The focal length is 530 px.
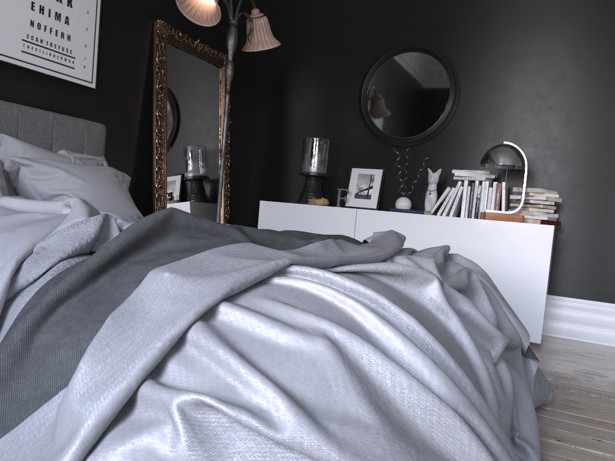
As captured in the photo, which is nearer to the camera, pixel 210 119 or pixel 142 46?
pixel 142 46

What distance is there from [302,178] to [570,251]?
8.17ft

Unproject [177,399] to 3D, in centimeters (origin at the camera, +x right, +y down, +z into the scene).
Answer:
(-22, 26, 89)

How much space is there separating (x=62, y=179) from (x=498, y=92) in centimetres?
348

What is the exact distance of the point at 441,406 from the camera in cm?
103

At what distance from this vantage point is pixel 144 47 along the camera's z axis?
13.2 feet

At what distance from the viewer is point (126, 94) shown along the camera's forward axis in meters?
3.93

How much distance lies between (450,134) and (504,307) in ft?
8.91

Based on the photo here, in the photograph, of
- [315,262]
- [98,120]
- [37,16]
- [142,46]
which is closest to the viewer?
[315,262]

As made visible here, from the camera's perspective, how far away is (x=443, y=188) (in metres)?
4.69

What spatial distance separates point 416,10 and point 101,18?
2699 mm

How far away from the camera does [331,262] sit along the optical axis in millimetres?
1533

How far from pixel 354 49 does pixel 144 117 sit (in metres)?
2.12

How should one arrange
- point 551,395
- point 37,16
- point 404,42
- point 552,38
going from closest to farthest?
1. point 551,395
2. point 37,16
3. point 552,38
4. point 404,42

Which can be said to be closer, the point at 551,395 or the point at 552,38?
the point at 551,395

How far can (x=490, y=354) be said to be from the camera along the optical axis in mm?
1826

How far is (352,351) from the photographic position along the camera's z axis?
105 centimetres

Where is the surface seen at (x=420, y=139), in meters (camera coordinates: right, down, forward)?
(1.00, -0.90, 4.71)

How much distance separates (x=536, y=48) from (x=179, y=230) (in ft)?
12.9

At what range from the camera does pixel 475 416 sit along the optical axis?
1.08 m

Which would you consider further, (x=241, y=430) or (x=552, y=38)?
(x=552, y=38)

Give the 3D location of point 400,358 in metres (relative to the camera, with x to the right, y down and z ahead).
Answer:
(0.20, 0.25, 1.14)

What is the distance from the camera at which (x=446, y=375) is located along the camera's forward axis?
1.12m
